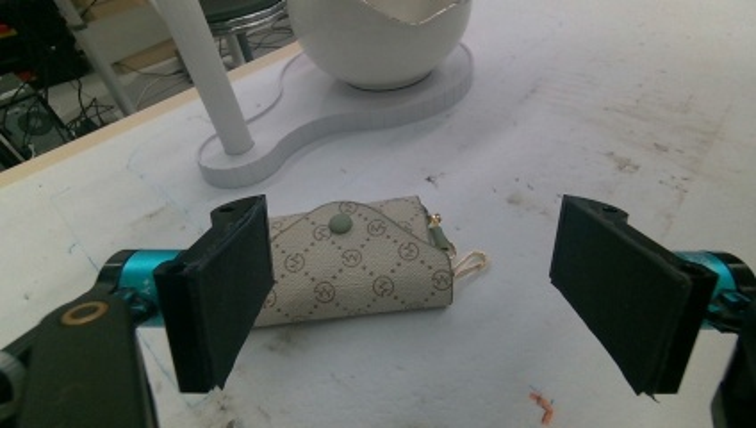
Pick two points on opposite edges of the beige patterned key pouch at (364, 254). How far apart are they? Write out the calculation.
Actual size ≈ 4.9 cm
Edges: (359, 204), (371, 312)
Apparent size = √((371 − 359)² + (312 − 204)²) = 109 px
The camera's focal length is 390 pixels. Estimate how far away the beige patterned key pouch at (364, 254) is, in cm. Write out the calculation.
Depth = focal length × actual size / apparent size = 390 × 4.9 / 109 = 17.5 cm
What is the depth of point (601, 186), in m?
0.222
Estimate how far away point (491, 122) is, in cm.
28.0
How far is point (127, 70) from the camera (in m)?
2.014
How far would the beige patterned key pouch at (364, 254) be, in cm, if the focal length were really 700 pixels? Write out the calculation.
Depth = focal length × actual size / apparent size = 700 × 4.9 / 109 = 31.5 cm
